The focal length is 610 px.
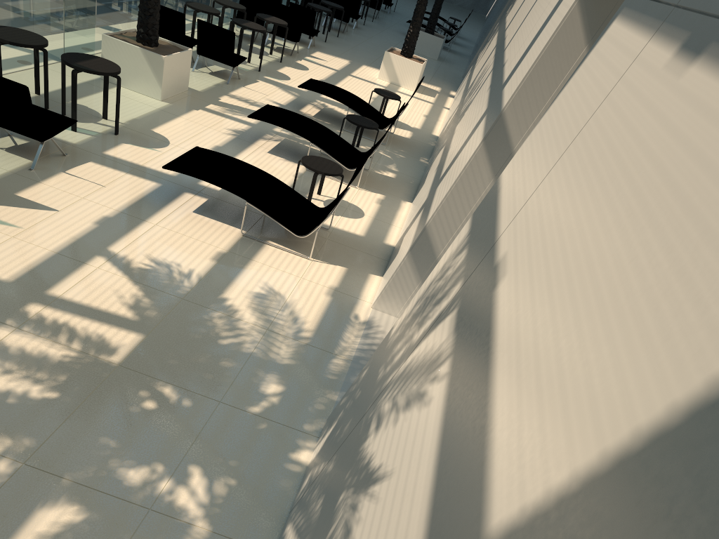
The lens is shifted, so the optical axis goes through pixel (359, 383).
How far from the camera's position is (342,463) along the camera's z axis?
324cm

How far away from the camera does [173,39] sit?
36.4 ft

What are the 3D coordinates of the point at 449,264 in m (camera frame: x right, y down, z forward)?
(0.52, -0.69, 3.52)

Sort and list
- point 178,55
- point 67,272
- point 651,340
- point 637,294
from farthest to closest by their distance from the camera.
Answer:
point 178,55, point 67,272, point 637,294, point 651,340

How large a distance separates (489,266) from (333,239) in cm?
509

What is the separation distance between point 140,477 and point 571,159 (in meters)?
3.09

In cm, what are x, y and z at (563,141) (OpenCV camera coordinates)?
(86, -102, 258)

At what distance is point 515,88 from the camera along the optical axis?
508 centimetres

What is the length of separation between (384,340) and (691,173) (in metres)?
2.95

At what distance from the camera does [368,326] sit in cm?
613

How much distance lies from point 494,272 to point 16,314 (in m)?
3.96

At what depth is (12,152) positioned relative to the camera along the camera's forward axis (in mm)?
6815

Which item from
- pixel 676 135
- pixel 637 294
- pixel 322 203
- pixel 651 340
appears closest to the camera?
pixel 651 340

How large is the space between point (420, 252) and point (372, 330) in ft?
2.93

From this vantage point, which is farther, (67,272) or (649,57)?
(67,272)

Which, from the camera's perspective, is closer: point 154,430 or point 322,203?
point 154,430

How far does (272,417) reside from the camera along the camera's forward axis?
15.4ft

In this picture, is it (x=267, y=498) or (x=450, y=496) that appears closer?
(x=450, y=496)

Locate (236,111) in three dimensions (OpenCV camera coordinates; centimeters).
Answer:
(-205, -453, 1019)

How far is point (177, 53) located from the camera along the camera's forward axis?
9481 mm

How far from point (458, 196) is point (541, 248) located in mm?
3760

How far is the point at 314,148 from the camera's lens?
9.87m

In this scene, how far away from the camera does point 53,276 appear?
17.3 ft
